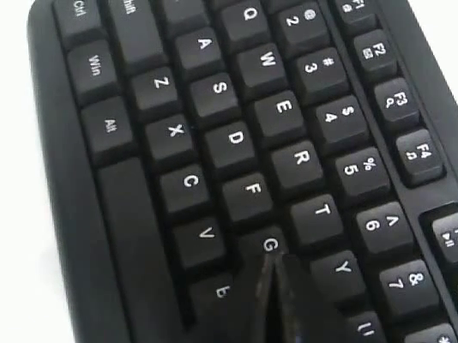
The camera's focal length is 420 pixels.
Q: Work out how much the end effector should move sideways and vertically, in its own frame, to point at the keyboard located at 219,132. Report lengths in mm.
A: Move 17 millimeters left and 42 millimeters up.
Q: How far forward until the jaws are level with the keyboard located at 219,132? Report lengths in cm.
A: 3.8 centimeters or so.
